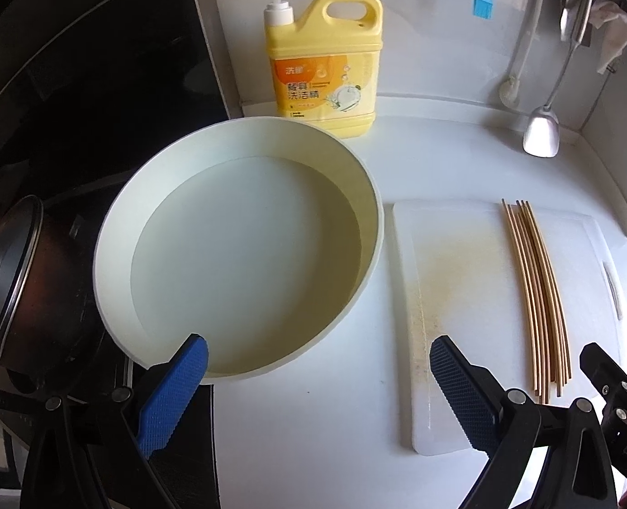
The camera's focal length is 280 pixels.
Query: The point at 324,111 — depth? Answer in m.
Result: 0.328 m.
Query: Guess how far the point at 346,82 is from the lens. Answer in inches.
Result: 11.6 in.
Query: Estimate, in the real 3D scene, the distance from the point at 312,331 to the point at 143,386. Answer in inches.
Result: 6.9 in.
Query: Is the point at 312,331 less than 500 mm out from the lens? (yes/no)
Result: Yes.
